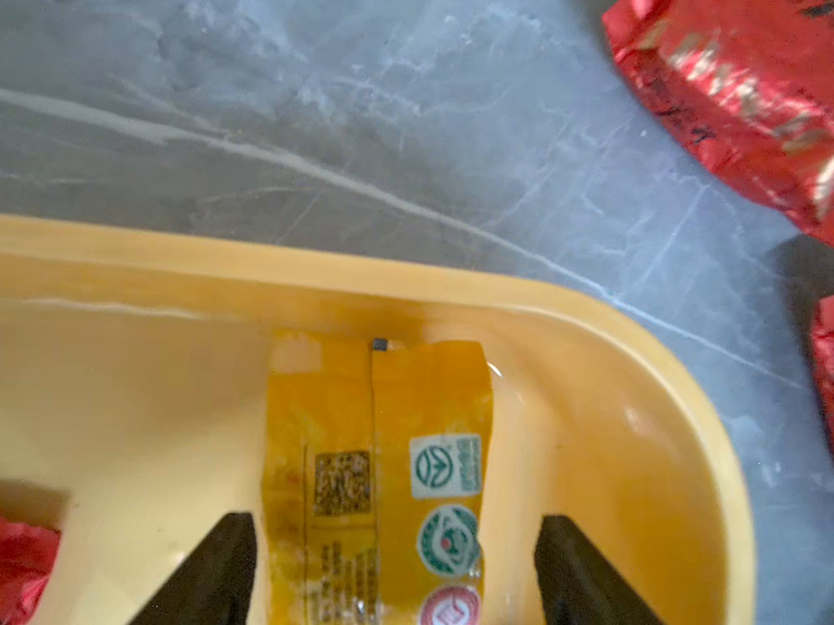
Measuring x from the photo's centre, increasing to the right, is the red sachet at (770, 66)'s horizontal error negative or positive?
positive

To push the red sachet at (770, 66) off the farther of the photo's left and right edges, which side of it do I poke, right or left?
right

